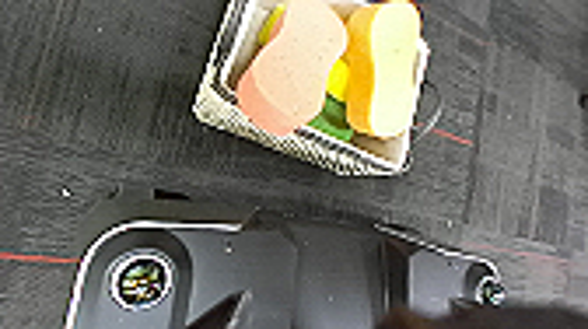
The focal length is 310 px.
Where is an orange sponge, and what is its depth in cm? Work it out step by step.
Location: (281, 82)
Opposite edges: (265, 47), (324, 85)
Size in pixels = √((324 - 265)² + (85 - 47)²) = 70 px
True size ≈ 9.9 cm
Distance from the camera = focal length · true size / size in pixels = 310 · 9.9 / 70 = 43.8 cm
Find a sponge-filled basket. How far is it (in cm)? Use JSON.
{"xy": [344, 159], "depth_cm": 59.9}
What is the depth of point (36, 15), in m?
0.50
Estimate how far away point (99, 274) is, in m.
0.30
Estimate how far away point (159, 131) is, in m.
0.58
